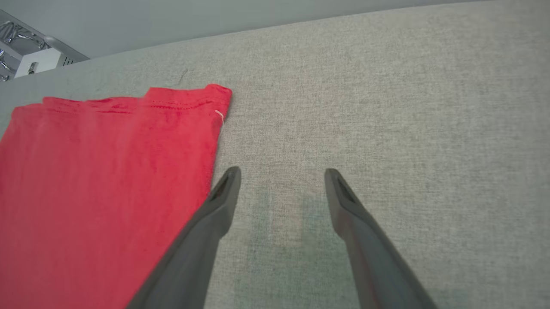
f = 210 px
Query: The spot at (385, 153) closer than 8 centimeters to the lens?
Result: No
Query: Distance of the spot at (146, 156) from the lens (centimetres)?
Result: 18.9 centimeters
Query: Range to the spot at (206, 80) (centimetres)?
Result: 20.9 centimeters
Query: Depth-wise, which is further back, the spot at (66, 41) or the spot at (253, 230)?
Result: The spot at (66, 41)
Query: Is the spot at (464, 56) more remote from the camera than the spot at (158, 12)?
Result: No
